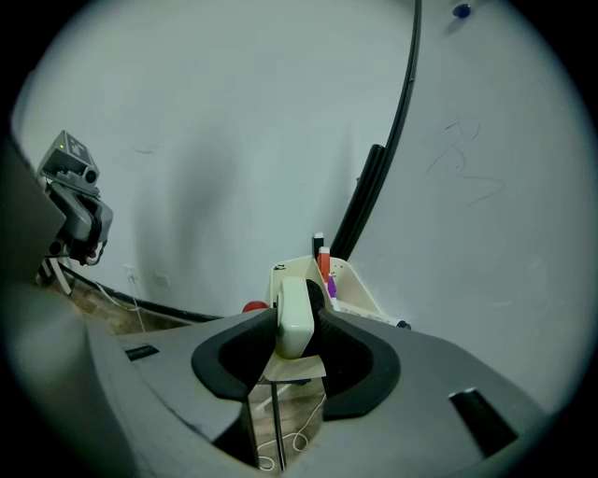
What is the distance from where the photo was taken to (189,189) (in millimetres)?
487

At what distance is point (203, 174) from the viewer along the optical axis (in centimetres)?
47.6

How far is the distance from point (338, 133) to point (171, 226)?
0.866 m

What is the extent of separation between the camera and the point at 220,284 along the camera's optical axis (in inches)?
28.93

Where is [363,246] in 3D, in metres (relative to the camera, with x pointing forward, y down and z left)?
(0.171, 0.012, -0.081)

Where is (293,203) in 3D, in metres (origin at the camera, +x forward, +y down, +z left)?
(0.621, -0.157, 0.025)

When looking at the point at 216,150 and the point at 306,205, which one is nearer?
the point at 216,150

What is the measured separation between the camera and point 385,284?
0.123 metres

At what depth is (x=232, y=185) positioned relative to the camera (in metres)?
0.527

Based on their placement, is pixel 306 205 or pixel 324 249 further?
pixel 306 205

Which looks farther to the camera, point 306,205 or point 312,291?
point 306,205

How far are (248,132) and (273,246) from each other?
521 mm

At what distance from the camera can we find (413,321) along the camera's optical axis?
8.4 centimetres

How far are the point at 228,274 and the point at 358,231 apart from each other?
74.3 cm

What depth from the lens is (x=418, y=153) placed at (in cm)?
10.6

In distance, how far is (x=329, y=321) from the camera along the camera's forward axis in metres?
0.081

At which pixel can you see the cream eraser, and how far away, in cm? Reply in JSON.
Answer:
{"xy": [293, 317], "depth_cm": 9.3}

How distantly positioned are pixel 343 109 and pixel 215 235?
2.653ft
